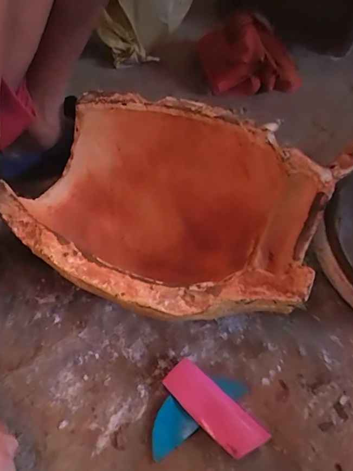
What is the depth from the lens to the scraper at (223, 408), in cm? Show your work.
Opposite edges: (172, 368), (255, 449)
Real size across the view ~ 12.2 cm
Size in pixels = sqrt((255 - 172)**2 + (449 - 368)**2) = 116 px
Focal length ~ 370 px
Depth = focal length * real size / size in pixels = 370 * 12.2 / 116 = 38.9 cm
